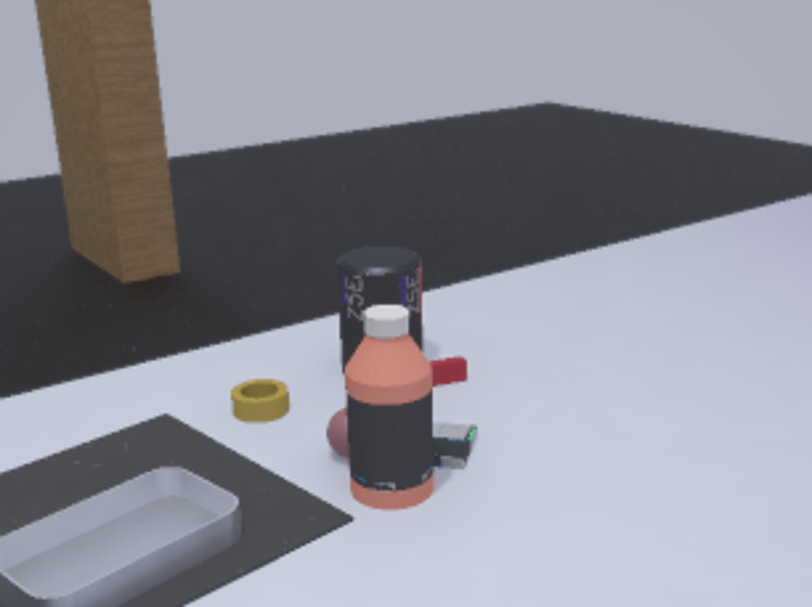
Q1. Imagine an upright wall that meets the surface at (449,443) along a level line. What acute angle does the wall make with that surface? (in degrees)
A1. 88

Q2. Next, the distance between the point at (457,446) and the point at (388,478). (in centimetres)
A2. 9.0

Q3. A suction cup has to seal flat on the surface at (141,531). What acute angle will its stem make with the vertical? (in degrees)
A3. 0

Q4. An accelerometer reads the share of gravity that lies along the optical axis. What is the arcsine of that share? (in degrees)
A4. 20

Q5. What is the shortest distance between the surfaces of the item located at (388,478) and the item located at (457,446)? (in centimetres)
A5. 0.8

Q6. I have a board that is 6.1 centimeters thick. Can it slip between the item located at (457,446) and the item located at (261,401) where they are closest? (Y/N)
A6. Y.

